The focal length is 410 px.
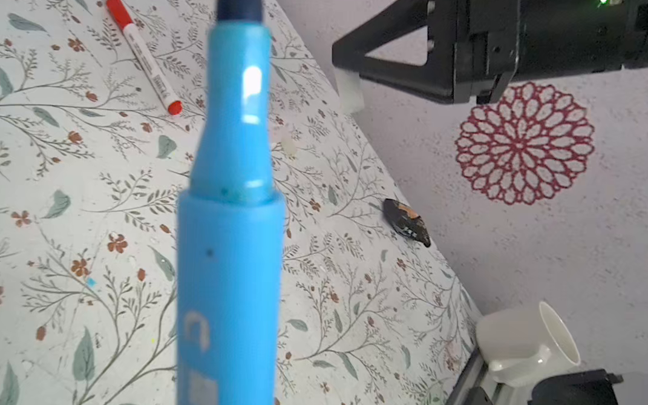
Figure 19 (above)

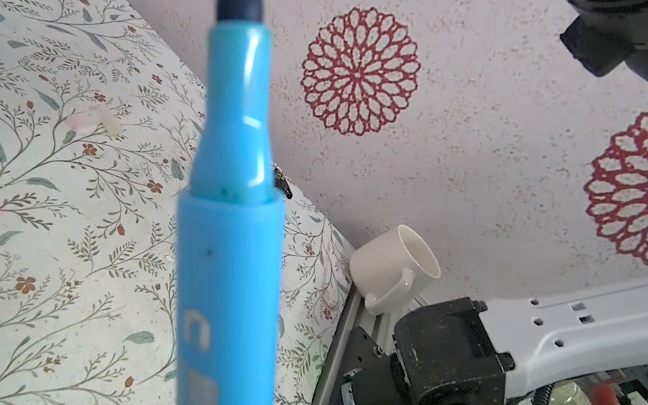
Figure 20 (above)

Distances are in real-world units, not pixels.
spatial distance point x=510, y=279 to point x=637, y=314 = 0.33 meters
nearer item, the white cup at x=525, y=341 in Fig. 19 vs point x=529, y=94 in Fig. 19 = The white cup at x=525, y=341 in Fig. 19
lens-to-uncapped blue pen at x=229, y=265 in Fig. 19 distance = 0.05 meters
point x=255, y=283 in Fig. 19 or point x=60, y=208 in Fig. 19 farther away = Point x=60, y=208 in Fig. 19
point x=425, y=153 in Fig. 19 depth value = 0.77 meters
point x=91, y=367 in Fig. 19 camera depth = 0.23 meters
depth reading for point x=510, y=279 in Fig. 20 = 0.68 meters
